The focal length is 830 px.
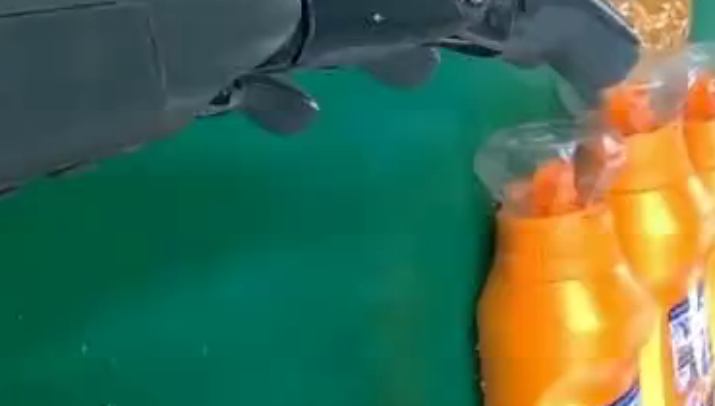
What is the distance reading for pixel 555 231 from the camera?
35.2cm

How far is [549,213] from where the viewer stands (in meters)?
0.353

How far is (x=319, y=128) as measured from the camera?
296 millimetres

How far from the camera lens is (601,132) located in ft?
1.243

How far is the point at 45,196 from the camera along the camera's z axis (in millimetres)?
220
